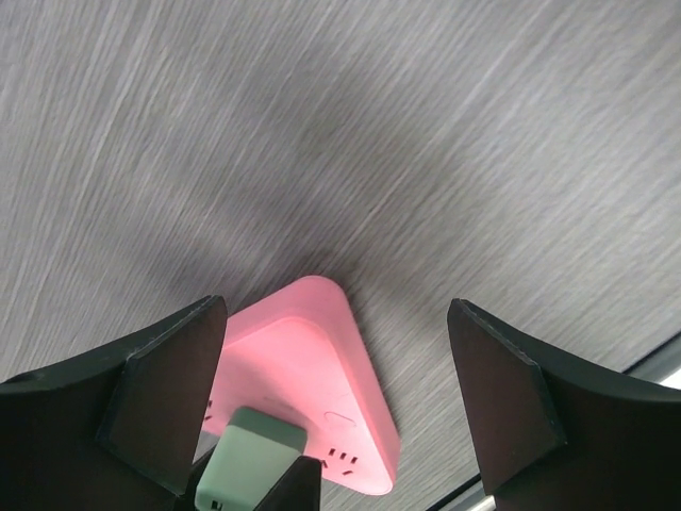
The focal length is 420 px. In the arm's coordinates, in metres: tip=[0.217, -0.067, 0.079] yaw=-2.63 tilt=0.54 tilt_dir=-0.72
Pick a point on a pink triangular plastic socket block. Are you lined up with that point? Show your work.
Pink triangular plastic socket block: pixel (294, 364)
Going straight down, the gripper lands at: (362, 243)
Error right in the image: about -0.023 m
Error up in the image: about -0.045 m
Image right, in the arm's axes = (cos(yaw), sin(yaw)) = (cos(-2.63), sin(-2.63)) = (-0.872, -0.490)
Image up, in the arm's axes = (-sin(yaw), cos(yaw)) = (0.490, -0.872)
Move = error right * image right + error up * image up = -0.023 * (-0.872, -0.490) + (-0.045) * (0.490, -0.872) = (-0.002, 0.051) m
Goal = tip + move = (0.217, -0.067) + (-0.002, 0.051) = (0.215, -0.016) m
Distance to move = sqrt((-0.002)^2 + 0.051^2) = 0.051 m
Lined up (within 0.02 m)? 0.051 >= 0.02, so no
